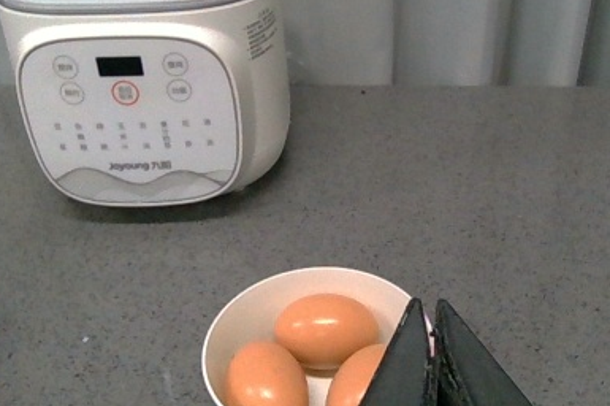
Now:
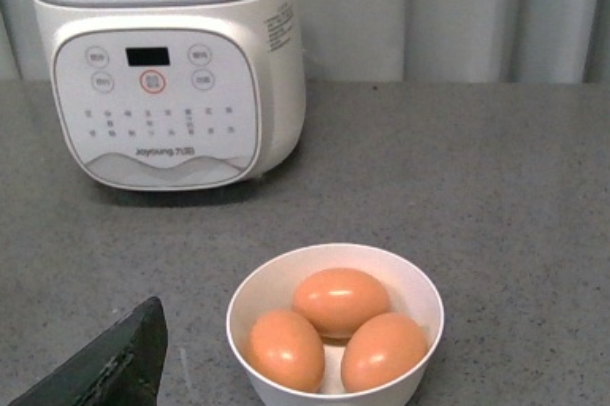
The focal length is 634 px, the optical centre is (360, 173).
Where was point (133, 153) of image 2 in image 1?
[107, 167]
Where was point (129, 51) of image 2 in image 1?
[99, 60]
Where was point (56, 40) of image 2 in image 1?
[21, 49]
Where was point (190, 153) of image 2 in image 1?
[167, 167]
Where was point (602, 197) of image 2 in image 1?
[600, 209]
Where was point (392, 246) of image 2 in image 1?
[380, 265]
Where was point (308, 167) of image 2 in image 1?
[292, 178]
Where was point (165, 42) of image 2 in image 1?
[138, 50]
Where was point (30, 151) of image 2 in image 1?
[1, 162]
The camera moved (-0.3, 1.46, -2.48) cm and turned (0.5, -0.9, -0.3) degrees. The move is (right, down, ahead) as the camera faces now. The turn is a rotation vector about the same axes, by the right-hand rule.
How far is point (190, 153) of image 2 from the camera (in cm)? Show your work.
In image 1: (167, 167)
Lens distortion: small
Corrected for the turn = (167, 167) rotated by (-0.5, 0.9, 0.3) degrees = (178, 172)
Shift in y = 172 − 153 = 19 px
Pixels from centre = 172 − 173 = -1 px
Depth = (focal length × move down − pixels from centre × move ahead) / shift = (634 × 1.46 − (-1) × (-2.48)) / 19 = (925.64 − 2.48) / 19 = 923.16 / 19 = 48.6 cm
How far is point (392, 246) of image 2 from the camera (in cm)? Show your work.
In image 1: (380, 265)
Lens distortion: small
Corrected for the turn = (380, 265) rotated by (-0.5, 0.9, 0.3) degrees = (390, 271)
Shift in y = 271 − 246 = 25 px
Pixels from centre = 271 − 173 = 98 px
Depth = (focal length × move down − pixels from centre × move ahead) / shift = (634 × 1.46 − 98 × (-2.48)) / 25 = (925.64 − (-243.04)) / 25 = 1168.68 / 25 = 46.7 cm
